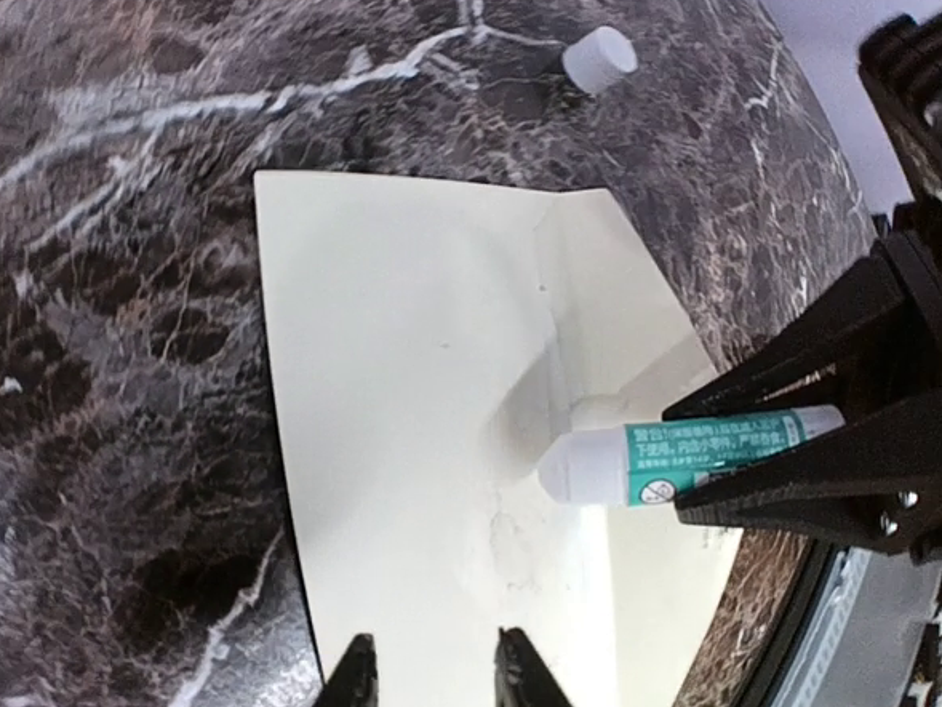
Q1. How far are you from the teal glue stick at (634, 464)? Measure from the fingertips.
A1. 0.071 m.

